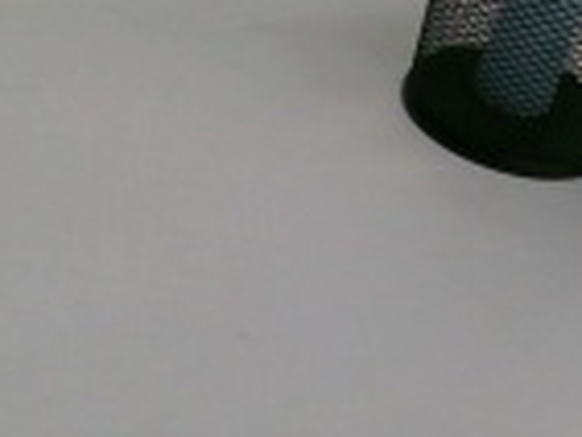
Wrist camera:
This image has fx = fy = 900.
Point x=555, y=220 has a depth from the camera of 29.3 cm.
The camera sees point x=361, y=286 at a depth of 25.2 cm.
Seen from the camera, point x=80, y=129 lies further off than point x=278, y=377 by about 7.1 cm.
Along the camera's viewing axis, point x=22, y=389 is 20.5 cm out.
